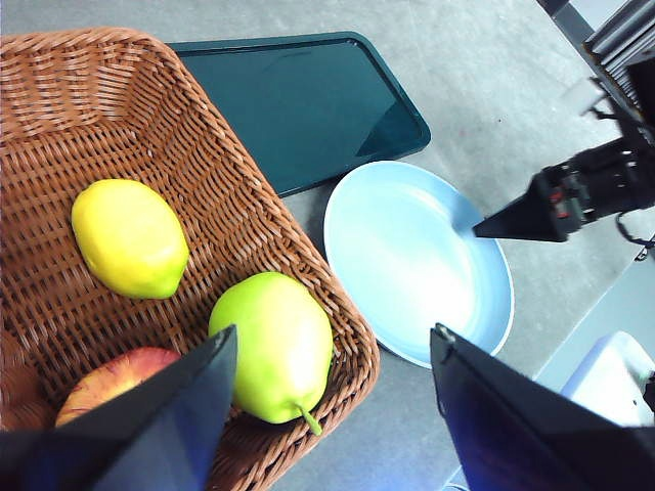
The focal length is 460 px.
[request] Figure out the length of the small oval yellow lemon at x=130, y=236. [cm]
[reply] 7.7
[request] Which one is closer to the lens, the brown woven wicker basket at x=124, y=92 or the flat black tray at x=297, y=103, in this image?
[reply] brown woven wicker basket
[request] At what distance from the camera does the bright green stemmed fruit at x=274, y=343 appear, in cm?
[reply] 24.7
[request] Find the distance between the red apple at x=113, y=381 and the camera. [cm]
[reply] 21.5
